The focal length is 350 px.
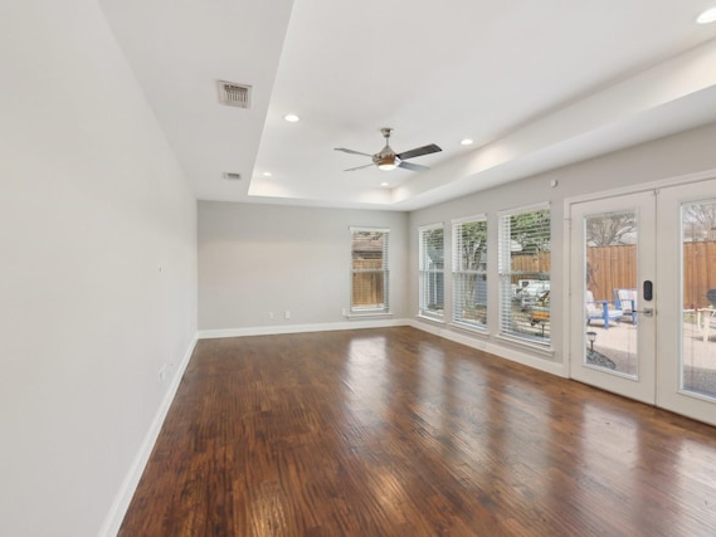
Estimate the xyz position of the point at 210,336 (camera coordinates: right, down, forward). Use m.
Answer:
(-2.75, 1.27, 6.59)

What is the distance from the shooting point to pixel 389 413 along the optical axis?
324 cm

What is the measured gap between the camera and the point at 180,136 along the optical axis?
331cm

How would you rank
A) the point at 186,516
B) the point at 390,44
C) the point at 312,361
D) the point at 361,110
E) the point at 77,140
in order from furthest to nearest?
1. the point at 312,361
2. the point at 361,110
3. the point at 390,44
4. the point at 186,516
5. the point at 77,140

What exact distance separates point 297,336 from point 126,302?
475cm

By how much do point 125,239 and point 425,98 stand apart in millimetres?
2637

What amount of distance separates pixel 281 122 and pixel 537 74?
2.40 metres

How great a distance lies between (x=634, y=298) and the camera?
3.54m

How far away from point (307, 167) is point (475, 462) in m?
4.44

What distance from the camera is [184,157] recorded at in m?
3.95

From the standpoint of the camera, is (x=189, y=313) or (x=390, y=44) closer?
(x=390, y=44)

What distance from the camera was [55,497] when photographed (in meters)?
1.24

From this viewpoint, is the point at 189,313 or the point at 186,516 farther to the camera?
the point at 189,313

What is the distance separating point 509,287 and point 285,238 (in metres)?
4.23

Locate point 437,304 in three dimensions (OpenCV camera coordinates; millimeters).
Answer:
(1592, 734, 7070)

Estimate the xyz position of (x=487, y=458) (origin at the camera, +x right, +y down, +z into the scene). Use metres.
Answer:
(0.91, 1.33, 2.47)

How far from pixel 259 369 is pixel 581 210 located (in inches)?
174

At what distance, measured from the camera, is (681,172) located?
10.3 feet

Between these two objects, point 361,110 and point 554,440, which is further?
point 361,110

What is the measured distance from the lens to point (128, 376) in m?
2.14

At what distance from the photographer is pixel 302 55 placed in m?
2.51

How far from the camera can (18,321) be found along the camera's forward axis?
3.44 feet

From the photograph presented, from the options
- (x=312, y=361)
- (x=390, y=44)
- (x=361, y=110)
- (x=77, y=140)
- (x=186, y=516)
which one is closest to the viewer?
(x=77, y=140)
